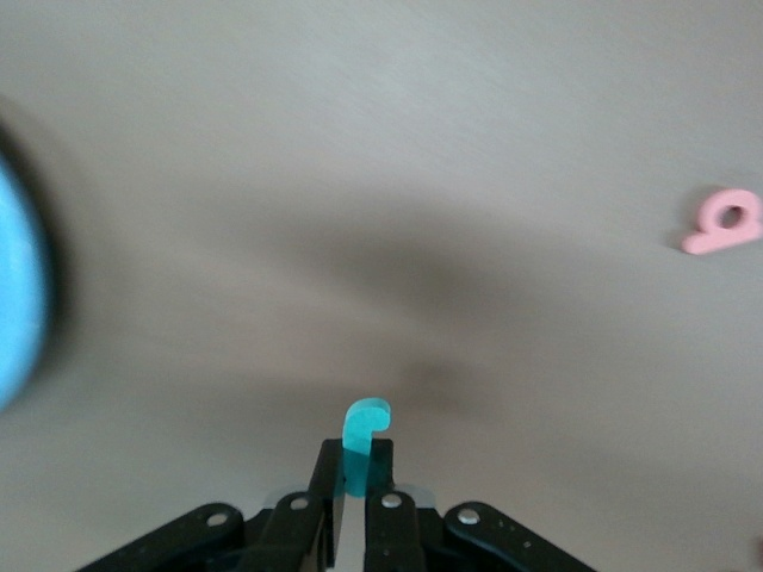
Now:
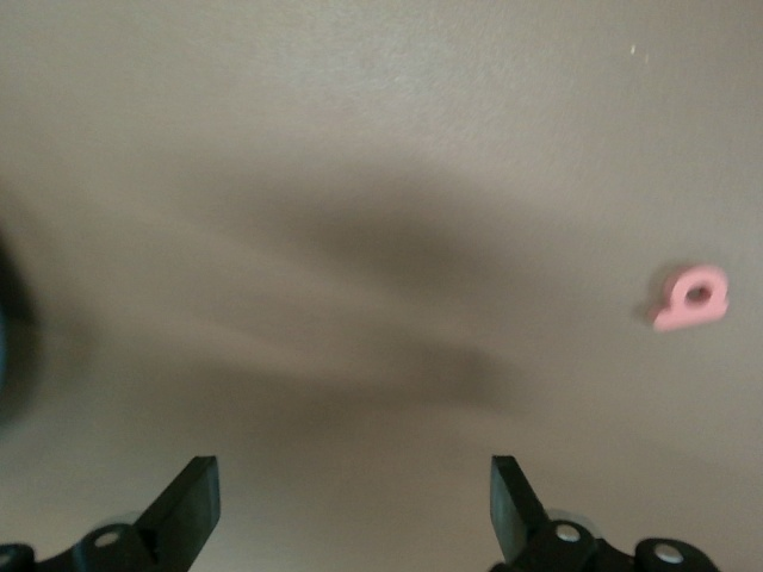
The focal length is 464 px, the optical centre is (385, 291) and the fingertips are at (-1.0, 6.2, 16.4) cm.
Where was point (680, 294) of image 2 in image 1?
[712, 217]
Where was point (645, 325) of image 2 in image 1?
[677, 252]
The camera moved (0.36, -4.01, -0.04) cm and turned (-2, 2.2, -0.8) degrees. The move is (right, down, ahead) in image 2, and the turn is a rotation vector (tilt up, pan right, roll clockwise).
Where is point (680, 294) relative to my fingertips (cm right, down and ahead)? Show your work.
Same point in image 1: (712, 217)
Lens distortion: small
Without the rotation = (712, 217) rotated by (2, -2.2, 0.8) degrees = (689, 207)
Disparity in y = 207 - 294 = -87 px
Pixels from centre = 207 - 291 = -84 px
Depth = (focal length * move down - pixels from centre * move ahead) / disparity = (464 * (-4.01) - (-84) * (-0.04)) / (-87) = (-1860.64 - 3.36) / (-87) = -1864 / (-87) = 21.4 cm
Right of the camera ≈ 13.8 cm
Down from the camera ≈ 0.2 cm
From the fingertips = (right, down, depth) - fingertips = (13.8, 0.2, 21.4) - (-1.0, 6.2, 16.4) = (14.8, -6.0, 5.0) cm
Between the fingers? no
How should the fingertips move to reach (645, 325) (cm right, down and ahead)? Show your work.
Same point in image 1: (677, 252)
Lens distortion: small
Without the rotation = (677, 252) rotated by (2, -2.2, 0.8) degrees = (654, 241)
Disparity in y = 241 - 325 = -84 px
Pixels from centre = 241 - 291 = -50 px
Depth = (focal length * move down - pixels from centre * move ahead) / disparity = (464 * (-4.01) - (-50) * (-0.04)) / (-84) = (-1860.64 - 2) / (-84) = -1862.64 / (-84) = 22.2 cm
Right of the camera = (x - centre x) * depth / focal length = (645 - 385) * 22.2 / 464 = 12.4 cm
Down from the camera = (y - centre y) * depth / focal length = (325 - 291) * 22.2 / 464 = 1.6 cm
From the fingertips = (right, down, depth) - fingertips = (12.4, 1.6, 22.2) - (-1.0, 6.2, 16.4) = (13.4, -4.6, 5.8) cm
Between the fingers? no
